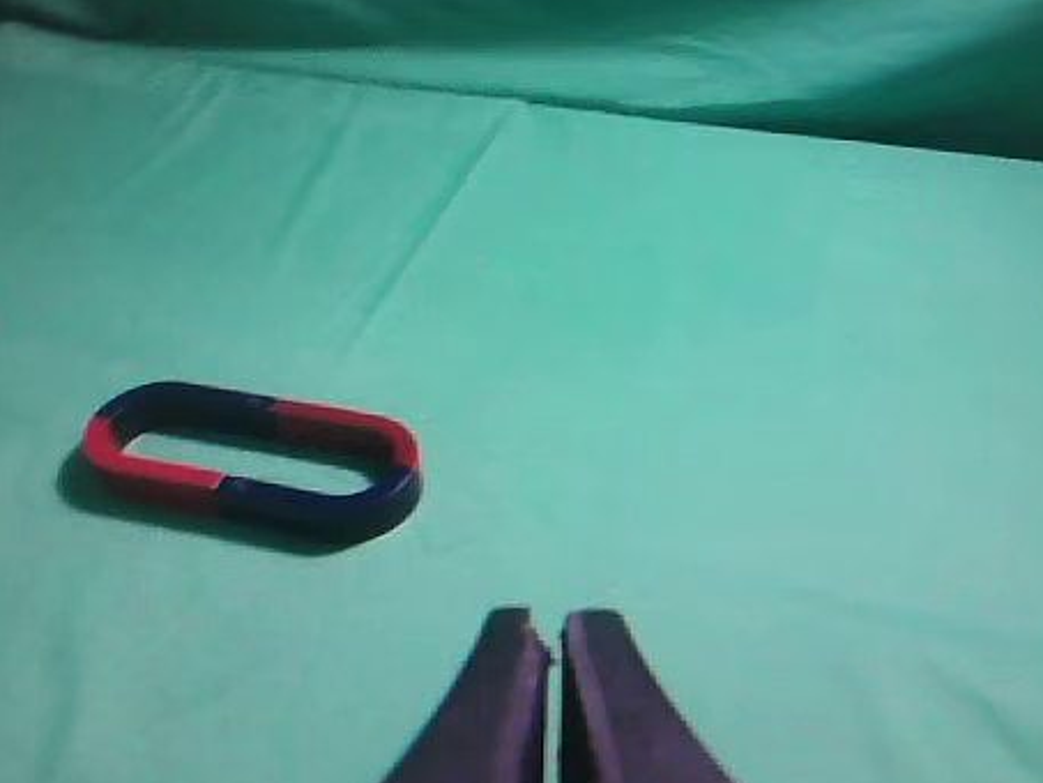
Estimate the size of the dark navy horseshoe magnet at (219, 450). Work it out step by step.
Actual size ≈ 15.4 cm
Opposite edges: (88, 424), (420, 491)
Size in the image = √((420 - 88)² + (491 - 424)²) = 339 px
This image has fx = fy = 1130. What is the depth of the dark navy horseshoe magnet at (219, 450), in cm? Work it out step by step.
Depth = focal length × actual size / size in the image = 1130 × 15.4 / 339 = 51.3 cm
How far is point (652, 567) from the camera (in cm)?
45.5
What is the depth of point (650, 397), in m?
0.53
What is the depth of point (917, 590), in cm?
44.0
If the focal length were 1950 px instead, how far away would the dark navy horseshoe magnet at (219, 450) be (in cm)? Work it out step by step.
Depth = focal length × actual size / size in the image = 1950 × 15.4 / 339 = 88.6 cm
